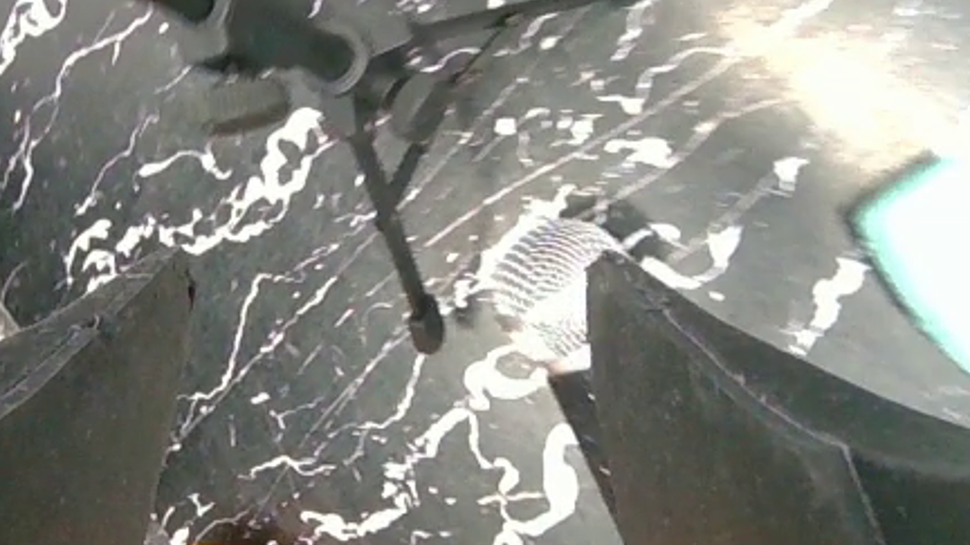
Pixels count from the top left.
Q1. Checking alignment with the stand at (281, 28): does the arm go left or right?
A1. Left.

